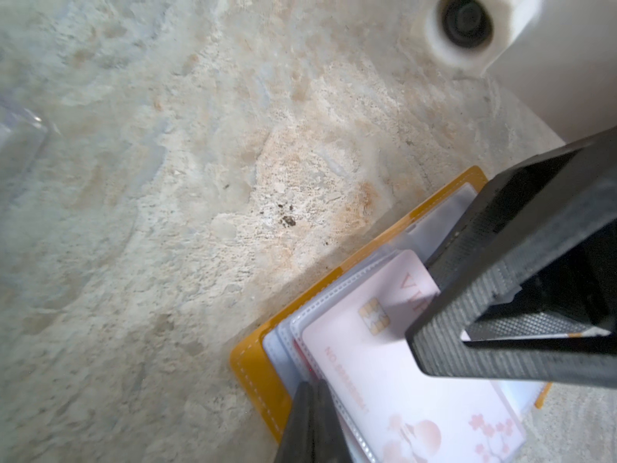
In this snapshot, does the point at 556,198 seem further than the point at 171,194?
No

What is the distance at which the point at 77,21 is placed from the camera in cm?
10.9

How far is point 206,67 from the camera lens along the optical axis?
0.122m

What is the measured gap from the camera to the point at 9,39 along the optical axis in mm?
99

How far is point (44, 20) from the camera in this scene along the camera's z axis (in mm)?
105

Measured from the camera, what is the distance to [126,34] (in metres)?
0.114

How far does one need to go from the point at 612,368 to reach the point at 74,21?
0.212m

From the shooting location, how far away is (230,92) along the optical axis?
0.123 m

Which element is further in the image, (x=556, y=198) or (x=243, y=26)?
(x=243, y=26)

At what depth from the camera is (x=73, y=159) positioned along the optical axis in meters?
0.096

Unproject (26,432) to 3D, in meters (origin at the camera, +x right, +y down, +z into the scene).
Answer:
(-0.083, 0.055, 0.074)

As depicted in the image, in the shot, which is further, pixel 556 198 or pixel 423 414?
pixel 423 414

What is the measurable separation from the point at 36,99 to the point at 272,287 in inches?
4.19

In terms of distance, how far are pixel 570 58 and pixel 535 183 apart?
3.9 centimetres

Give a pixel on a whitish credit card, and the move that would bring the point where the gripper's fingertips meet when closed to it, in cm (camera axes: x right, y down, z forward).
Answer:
(380, 361), offset (2.6, -1.1, 0.2)

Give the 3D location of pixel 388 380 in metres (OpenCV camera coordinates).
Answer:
(0.029, 0.051, 0.092)

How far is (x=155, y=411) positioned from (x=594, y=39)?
0.173 m

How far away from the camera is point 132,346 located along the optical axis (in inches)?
3.44
